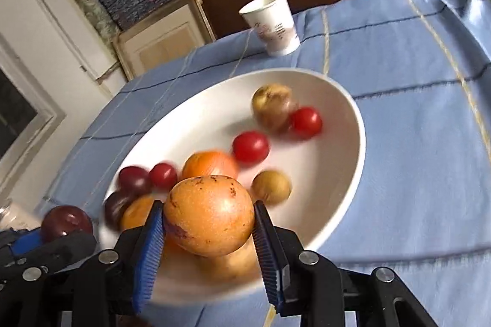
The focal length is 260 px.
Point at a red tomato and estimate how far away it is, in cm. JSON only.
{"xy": [249, 147], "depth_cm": 21.9}
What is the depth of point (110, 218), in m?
0.225
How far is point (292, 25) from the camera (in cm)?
34.9
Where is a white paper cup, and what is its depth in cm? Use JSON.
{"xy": [268, 14], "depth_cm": 32.8}
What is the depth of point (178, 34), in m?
1.286
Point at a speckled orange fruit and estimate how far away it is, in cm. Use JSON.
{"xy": [206, 211], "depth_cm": 10.2}
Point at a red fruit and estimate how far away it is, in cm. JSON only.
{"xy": [164, 174], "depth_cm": 25.1}
